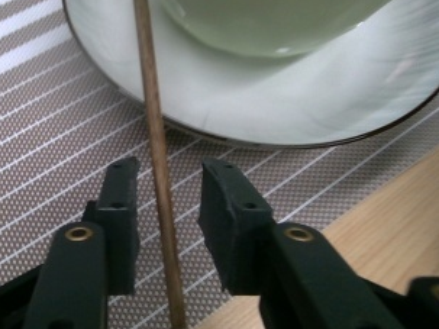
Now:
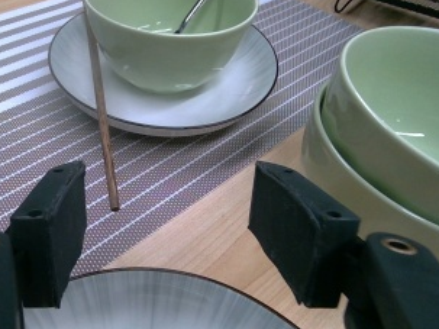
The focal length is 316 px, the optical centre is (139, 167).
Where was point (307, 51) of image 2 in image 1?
out of view
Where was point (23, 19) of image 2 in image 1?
out of view
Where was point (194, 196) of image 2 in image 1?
hidden
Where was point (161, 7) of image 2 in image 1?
out of view
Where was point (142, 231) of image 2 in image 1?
[206, 302]
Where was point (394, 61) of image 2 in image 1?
out of view
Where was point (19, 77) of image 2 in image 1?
[22, 12]
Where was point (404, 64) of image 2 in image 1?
out of view
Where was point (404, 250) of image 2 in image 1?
on the gripper
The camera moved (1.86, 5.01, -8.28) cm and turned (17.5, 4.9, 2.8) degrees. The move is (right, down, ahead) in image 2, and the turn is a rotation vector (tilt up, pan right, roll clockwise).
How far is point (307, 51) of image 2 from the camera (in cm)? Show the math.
In image 1: out of view, so can't triangulate
Depth by eye ≈ 31.1 cm
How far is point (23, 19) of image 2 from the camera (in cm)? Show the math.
In image 1: out of view, so can't triangulate
Depth by eye ≈ 33.4 cm
